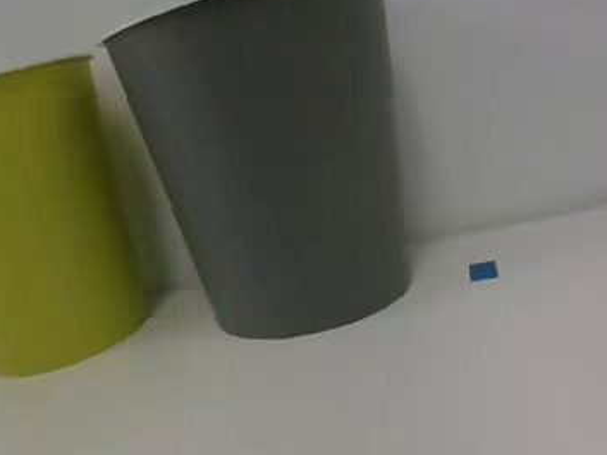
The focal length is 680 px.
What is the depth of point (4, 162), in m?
0.49
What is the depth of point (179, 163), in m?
0.46
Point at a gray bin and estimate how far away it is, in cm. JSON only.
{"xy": [272, 136], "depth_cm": 42.2}
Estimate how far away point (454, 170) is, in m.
0.58
